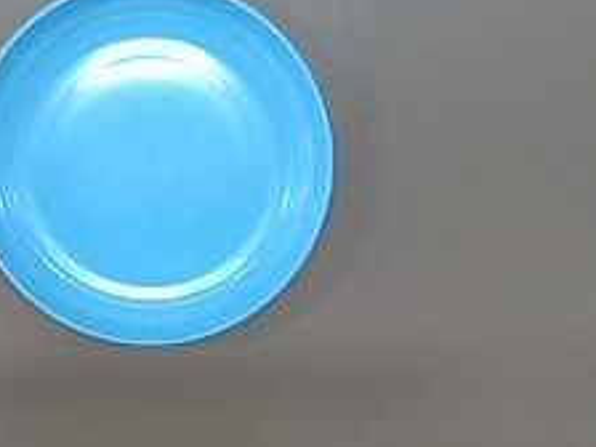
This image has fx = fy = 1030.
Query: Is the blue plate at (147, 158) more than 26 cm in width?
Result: No
